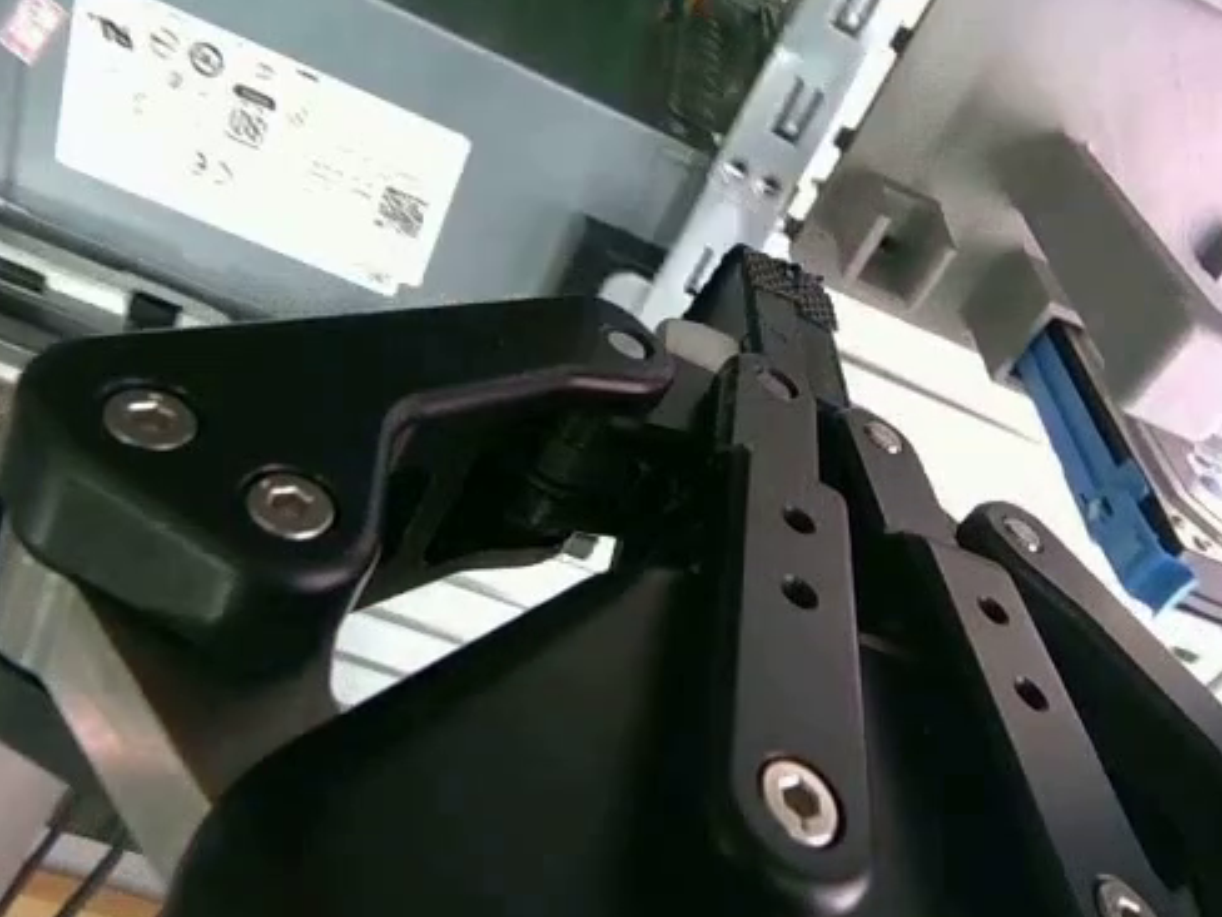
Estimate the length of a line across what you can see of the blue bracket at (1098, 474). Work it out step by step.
Physical size ≈ 2.0 cm
Edges: (1072, 488), (1130, 458)
Apparent size = √((1130 - 1072)² + (488 - 458)²) = 65 px
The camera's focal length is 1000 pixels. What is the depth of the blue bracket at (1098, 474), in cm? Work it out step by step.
Depth = focal length · physical size / apparent size = 1000 · 2.0 / 65 = 30.8 cm
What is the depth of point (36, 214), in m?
0.211
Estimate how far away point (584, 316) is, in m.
0.112
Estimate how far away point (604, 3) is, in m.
0.253
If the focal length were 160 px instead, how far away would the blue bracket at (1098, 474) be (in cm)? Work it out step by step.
Depth = focal length · physical size / apparent size = 160 · 2.0 / 65 = 4.9 cm
